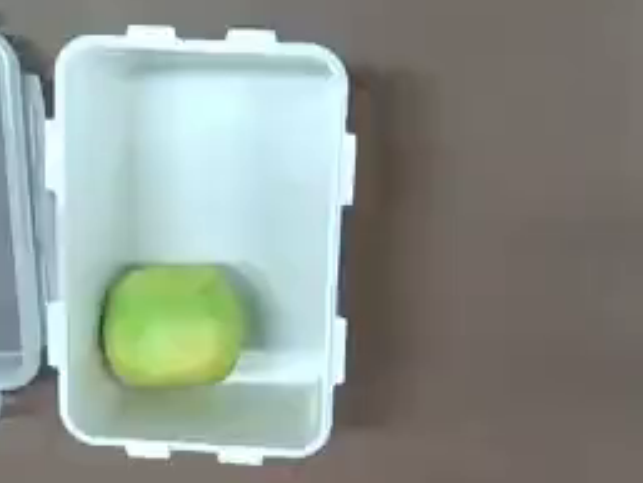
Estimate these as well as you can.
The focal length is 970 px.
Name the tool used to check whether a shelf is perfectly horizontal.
A spirit level
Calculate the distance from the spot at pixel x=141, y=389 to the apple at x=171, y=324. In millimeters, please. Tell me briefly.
The distance from the spot at pixel x=141, y=389 to the apple at x=171, y=324 is 72 mm.
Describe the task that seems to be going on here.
Putting a fruit into a container, or taking it out
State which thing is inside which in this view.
The green fruit is in the white container
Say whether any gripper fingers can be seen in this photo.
No gripper fingers can be seen in this photo.
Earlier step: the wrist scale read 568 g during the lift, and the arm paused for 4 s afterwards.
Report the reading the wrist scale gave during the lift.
The wrist scale read 568 g during the lift.
